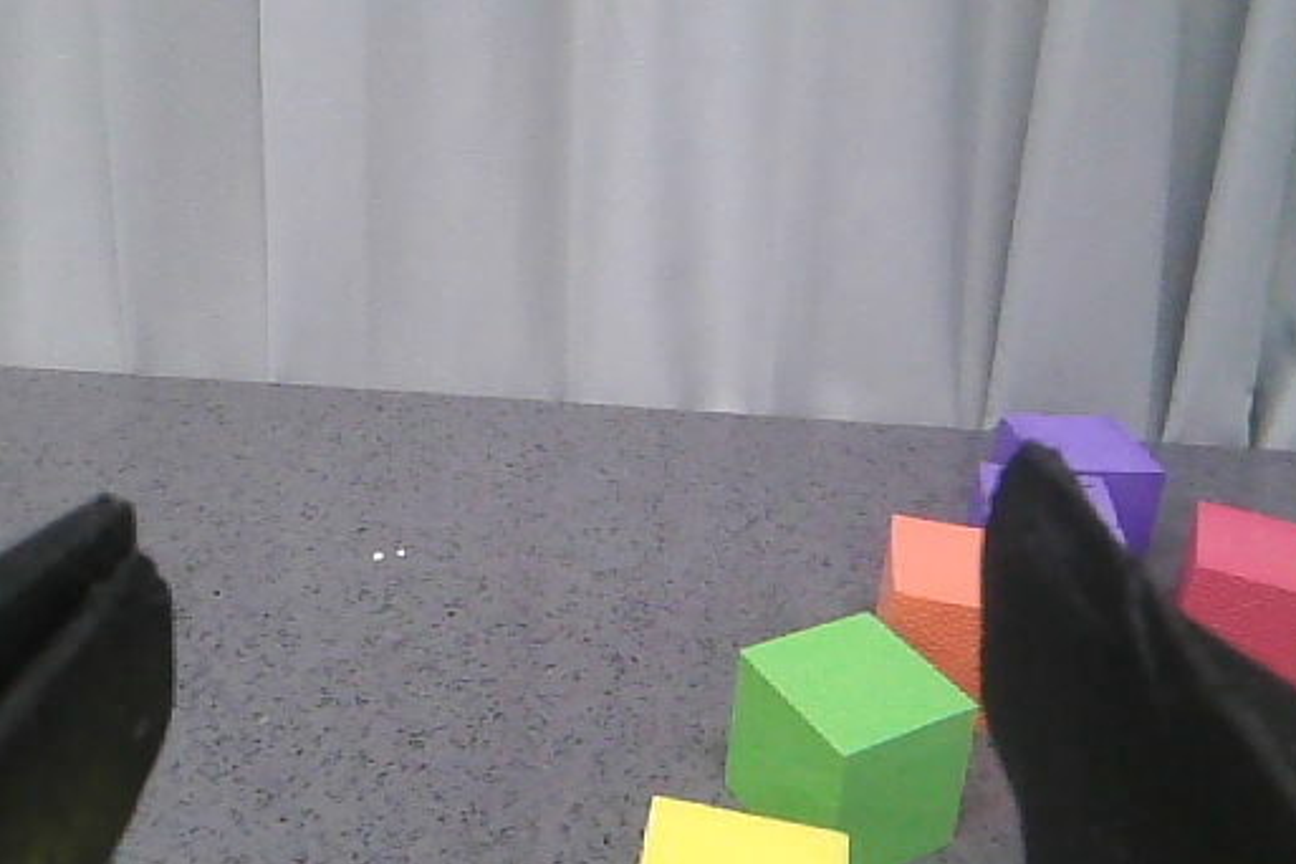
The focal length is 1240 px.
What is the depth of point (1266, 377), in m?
0.767
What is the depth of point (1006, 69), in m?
0.697
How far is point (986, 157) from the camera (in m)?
0.716
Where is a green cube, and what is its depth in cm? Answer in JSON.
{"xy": [852, 733], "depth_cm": 41.5}
